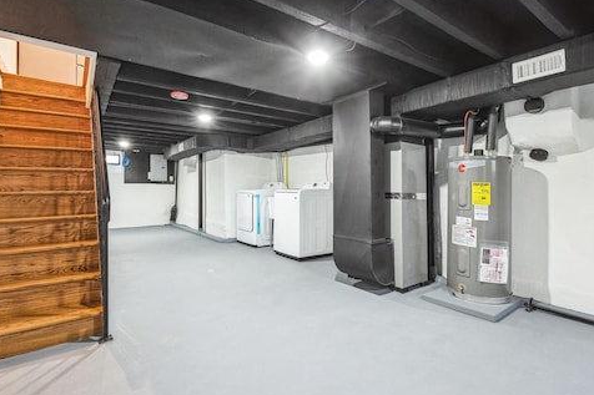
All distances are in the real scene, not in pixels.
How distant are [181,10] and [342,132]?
6.28 ft

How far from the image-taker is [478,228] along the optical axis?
8.51 feet

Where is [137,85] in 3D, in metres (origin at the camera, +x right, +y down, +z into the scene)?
(-1.57, -1.13, 3.24)

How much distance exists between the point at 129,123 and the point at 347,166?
154 inches

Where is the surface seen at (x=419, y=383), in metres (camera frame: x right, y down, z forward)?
(0.64, 0.96, 1.63)

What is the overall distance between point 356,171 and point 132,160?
7465 millimetres

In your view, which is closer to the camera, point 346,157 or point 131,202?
point 346,157

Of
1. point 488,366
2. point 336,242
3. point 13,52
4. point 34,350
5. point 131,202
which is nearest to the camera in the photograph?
point 488,366

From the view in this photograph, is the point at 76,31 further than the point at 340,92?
No

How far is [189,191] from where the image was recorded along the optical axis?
8240mm

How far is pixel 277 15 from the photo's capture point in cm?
198

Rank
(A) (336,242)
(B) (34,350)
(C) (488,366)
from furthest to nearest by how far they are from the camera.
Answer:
(A) (336,242) > (B) (34,350) > (C) (488,366)

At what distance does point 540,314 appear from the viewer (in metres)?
2.44

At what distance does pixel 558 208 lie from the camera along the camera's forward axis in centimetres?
247

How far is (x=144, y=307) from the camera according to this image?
280 cm

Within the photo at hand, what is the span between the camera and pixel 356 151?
3085 mm

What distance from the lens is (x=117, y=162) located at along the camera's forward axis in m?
8.32

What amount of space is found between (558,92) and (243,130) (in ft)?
14.0

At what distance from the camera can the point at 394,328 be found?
2.28 meters

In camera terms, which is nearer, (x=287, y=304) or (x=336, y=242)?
(x=287, y=304)

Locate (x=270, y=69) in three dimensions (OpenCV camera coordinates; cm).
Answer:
(-19, -96, 235)

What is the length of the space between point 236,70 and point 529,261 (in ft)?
9.56

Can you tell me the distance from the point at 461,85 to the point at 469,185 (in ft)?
2.73
